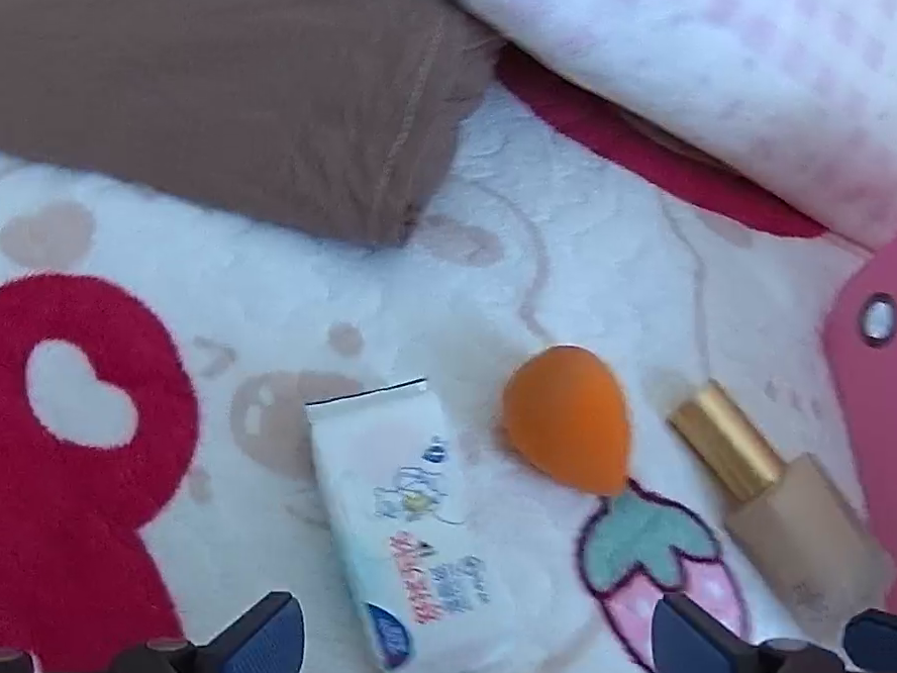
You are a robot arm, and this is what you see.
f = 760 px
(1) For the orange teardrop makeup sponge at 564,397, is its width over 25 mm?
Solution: Yes
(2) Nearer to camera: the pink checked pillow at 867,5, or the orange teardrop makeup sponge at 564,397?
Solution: The orange teardrop makeup sponge
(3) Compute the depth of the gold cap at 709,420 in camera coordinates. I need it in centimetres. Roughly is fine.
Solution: 27 cm
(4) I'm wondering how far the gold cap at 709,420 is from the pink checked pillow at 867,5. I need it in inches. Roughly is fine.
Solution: 8 in
